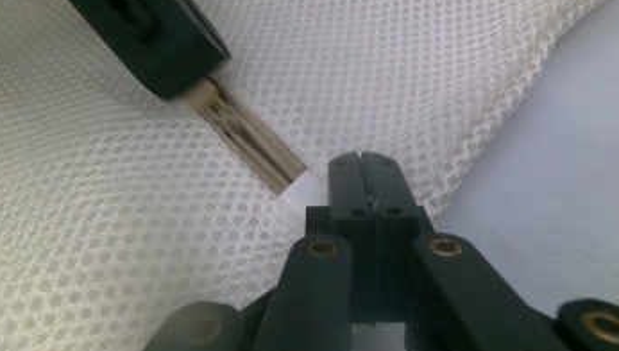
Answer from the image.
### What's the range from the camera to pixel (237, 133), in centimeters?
Pixel (237, 133) sits about 13.4cm away.

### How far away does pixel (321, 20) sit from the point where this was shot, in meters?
Pixel (321, 20) sits about 0.165m away.

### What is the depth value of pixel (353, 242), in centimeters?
The camera is 7.8cm from pixel (353, 242).

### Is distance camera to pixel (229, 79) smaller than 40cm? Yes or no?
Yes

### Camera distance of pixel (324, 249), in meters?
Estimated at 0.072m.

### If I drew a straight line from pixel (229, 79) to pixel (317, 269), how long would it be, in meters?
About 0.111m apart.

